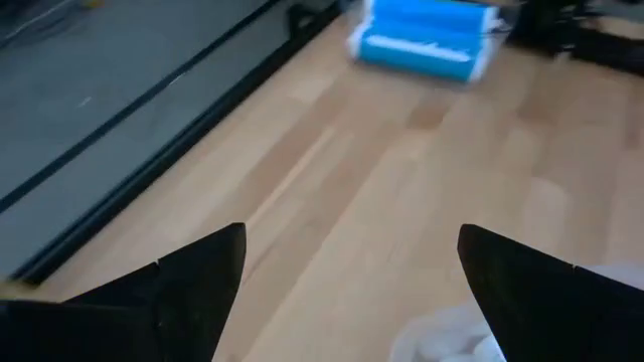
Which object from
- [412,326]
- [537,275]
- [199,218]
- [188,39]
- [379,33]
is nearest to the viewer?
[537,275]

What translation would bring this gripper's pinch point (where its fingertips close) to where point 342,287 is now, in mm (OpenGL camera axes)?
(10, -97, -260)

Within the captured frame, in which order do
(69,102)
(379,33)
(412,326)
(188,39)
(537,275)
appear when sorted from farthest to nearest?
(188,39), (69,102), (379,33), (412,326), (537,275)

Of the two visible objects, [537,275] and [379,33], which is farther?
[379,33]

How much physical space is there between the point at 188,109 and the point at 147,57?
1.544 feet

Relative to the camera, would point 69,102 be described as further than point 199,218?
Yes

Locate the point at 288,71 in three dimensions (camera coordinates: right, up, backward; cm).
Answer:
(-6.6, 20.3, -58.4)

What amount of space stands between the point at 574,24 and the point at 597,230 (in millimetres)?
398

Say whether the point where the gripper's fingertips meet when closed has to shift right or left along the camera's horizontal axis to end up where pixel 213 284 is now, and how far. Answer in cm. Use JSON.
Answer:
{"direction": "left", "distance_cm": 3.8}

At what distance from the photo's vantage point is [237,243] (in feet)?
0.316

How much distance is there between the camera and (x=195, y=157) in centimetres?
48.9

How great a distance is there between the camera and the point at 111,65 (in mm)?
1907

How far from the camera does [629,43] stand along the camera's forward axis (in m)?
0.569

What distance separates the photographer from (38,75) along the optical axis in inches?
65.60

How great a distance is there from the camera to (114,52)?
75.72 inches

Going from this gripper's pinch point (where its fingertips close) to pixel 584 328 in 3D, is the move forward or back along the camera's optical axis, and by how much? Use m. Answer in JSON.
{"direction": "back", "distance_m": 0.048}

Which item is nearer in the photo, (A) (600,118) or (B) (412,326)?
(B) (412,326)

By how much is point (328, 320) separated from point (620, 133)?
0.509m

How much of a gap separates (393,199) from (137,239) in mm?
336

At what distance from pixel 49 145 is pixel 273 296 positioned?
1.914 metres

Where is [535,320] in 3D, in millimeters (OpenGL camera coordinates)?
(48, -31, -74)

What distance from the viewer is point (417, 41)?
0.540 meters

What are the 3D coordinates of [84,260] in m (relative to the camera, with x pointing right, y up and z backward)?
(-0.298, -0.094, -0.399)

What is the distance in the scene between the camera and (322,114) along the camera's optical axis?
1.714 feet

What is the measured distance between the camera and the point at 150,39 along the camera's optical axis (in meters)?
2.086

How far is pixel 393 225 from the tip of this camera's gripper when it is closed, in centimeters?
31.1

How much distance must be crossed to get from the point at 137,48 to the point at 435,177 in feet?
7.289
